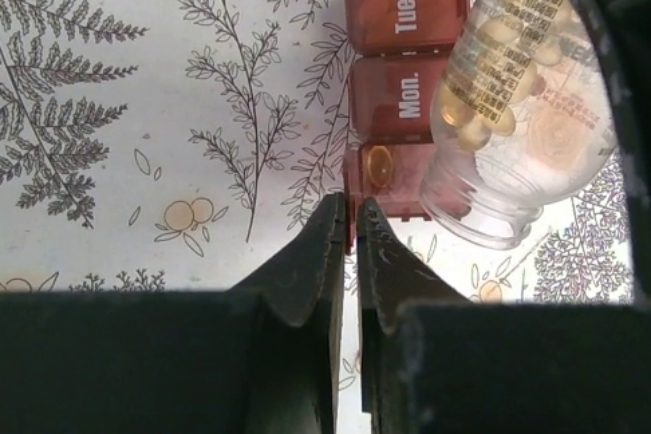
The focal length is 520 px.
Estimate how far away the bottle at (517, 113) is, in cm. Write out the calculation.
True span ≈ 4.6 cm
Edge pixels: (442, 78), (608, 155)
Span in pixels = √((608 − 442)² + (155 − 78)²) = 183 px
Distance from the camera = focal length × true span / span in pixels = 520 × 4.6 / 183 = 13.1 cm
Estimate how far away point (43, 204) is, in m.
0.162
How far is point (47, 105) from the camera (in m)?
0.160
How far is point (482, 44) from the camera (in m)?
0.129
